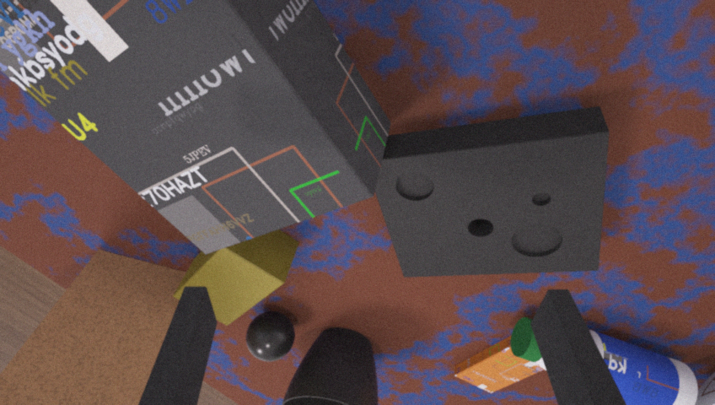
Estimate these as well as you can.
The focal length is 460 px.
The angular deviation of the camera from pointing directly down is 44°.
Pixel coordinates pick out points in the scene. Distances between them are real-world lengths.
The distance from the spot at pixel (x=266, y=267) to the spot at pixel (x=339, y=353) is 4.8 inches.
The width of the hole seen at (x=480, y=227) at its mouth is 0.6 inches.
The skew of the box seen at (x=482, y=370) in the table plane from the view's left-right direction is 61°.
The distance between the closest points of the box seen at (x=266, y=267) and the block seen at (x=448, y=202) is 3.2 inches.
